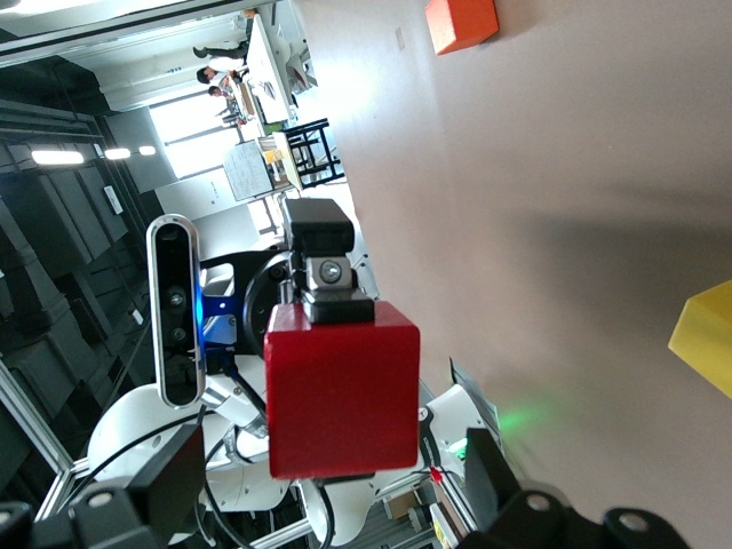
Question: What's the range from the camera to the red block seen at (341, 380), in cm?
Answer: Roughly 16.5 cm

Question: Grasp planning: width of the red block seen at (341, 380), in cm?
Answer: Roughly 5.6 cm

